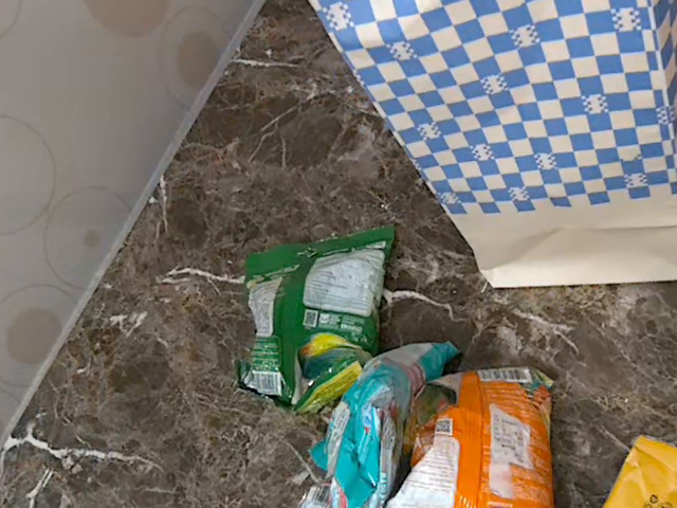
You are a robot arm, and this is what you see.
Q: Depth-wise, how much farther is the point at (93,352) than the point at (325,303)? Use meters.
A: 0.158 m
Q: What is the distance between the camera and the point at (625,350)? Use meters.
A: 0.469 m
Q: Calculate the distance from the point at (93,352) to the point at (621,31). Use meters.
A: 0.567 m
Q: Is the point at (544,67) nearer the camera than the point at (571,308) is? (Y/N)
A: Y
Q: How much distance separates the camera from the point at (621,31)? Use meters.
A: 0.319 m
Q: Depth to the point at (206,301), please. Use meters.
A: 0.678 m
